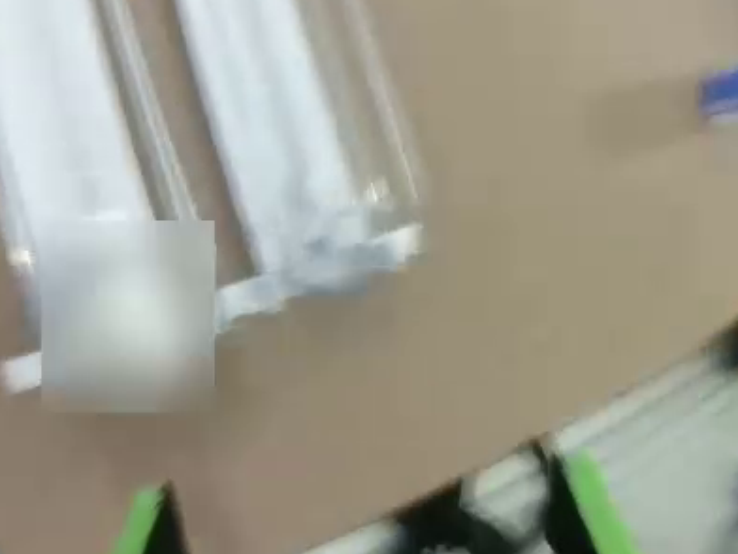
Point (441, 515) lies at roughly 21.7 in from the camera.
The range from the camera to point (243, 257) is 14.6 in.
Point (243, 257) and point (665, 274) are 13.1 in apart.
The distance separating point (304, 245) and point (424, 98) is roughly 5.0 in.
Relative to point (36, 244), point (665, 274) is further back by 7.0 in.
Measured from the camera, point (279, 183) is 14.8 in away.
